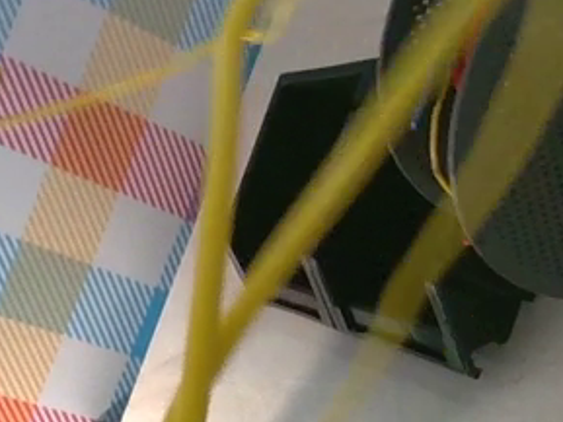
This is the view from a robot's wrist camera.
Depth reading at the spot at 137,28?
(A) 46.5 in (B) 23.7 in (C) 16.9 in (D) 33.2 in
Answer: D
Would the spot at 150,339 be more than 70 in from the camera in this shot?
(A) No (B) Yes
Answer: A
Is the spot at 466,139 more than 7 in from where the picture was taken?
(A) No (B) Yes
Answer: B
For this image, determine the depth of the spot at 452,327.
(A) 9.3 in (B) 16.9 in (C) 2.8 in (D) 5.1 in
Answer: B
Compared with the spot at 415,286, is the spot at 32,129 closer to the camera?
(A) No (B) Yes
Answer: A
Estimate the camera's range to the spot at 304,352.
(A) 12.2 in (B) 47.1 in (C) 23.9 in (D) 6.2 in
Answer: C
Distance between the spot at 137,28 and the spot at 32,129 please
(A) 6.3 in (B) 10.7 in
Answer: A
